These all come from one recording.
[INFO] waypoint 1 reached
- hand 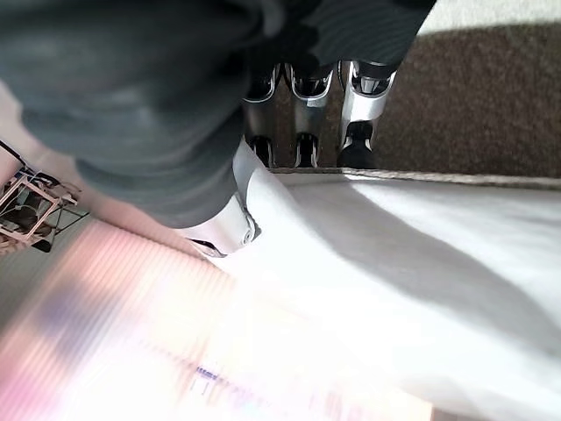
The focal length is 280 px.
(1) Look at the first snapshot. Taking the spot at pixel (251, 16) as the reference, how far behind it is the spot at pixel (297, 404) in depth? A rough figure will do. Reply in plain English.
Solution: Seen from the camera, the spot at pixel (297, 404) lies further off than the spot at pixel (251, 16) by about 4 feet.
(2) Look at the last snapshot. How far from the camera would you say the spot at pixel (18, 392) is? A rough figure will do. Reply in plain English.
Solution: The camera is separated from the spot at pixel (18, 392) by 5 feet.
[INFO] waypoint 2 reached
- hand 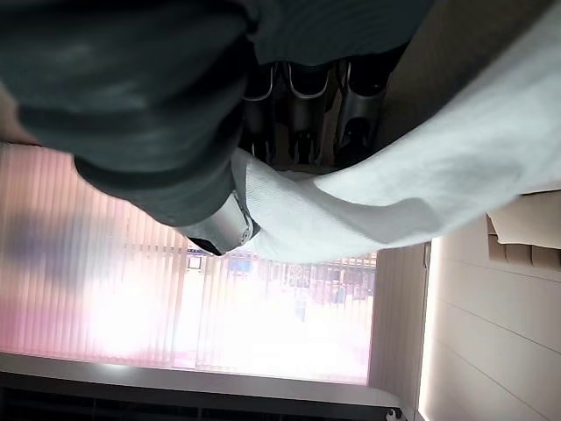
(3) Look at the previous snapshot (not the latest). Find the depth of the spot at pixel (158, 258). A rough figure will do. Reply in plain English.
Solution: The camera is separated from the spot at pixel (158, 258) by 5 feet.
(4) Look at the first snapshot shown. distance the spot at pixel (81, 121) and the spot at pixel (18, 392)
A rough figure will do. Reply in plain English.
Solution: The straight-line distance between the spot at pixel (81, 121) and the spot at pixel (18, 392) is 6 feet.
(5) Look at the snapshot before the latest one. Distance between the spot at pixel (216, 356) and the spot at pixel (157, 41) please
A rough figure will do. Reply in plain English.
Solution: The spot at pixel (216, 356) and the spot at pixel (157, 41) sit about 5 feet from each other.
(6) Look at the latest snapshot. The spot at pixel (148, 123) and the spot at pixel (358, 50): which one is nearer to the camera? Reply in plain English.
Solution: Of the spot at pixel (148, 123) and the spot at pixel (358, 50), the shallower in depth is the spot at pixel (148, 123).
